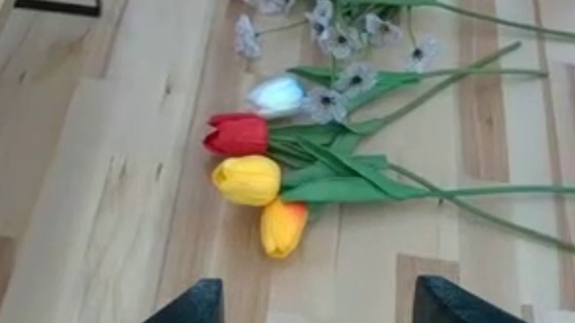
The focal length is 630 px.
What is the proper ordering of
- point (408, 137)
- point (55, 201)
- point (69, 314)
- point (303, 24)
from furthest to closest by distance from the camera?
point (303, 24)
point (408, 137)
point (55, 201)
point (69, 314)

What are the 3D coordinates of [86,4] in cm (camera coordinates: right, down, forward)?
(-17.7, -13.7, 55.7)

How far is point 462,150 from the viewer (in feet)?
1.690

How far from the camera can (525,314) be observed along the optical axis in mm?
445

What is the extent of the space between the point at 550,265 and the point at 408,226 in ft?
0.356

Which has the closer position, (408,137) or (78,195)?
(78,195)

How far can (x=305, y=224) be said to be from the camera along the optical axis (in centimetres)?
43.8

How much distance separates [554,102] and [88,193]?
395 mm

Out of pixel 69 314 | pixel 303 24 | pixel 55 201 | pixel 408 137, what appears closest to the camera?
pixel 69 314

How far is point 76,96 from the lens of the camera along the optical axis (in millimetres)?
503

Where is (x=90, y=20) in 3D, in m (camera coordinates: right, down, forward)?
(-0.171, -0.122, 0.548)

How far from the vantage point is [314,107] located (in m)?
0.487

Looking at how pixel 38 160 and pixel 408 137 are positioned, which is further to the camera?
pixel 408 137

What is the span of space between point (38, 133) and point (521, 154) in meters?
0.384

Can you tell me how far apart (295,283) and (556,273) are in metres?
0.194

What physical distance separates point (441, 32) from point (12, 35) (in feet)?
1.231

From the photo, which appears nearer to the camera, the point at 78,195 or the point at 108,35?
the point at 78,195

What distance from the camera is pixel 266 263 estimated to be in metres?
0.443

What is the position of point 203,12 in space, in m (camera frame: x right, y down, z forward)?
(-0.075, -0.131, 0.566)

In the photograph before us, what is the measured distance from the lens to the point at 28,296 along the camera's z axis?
1.347 ft

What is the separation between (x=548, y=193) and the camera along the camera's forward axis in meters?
0.502

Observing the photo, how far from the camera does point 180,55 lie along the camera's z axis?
0.537 metres

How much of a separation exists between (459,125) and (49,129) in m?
0.328
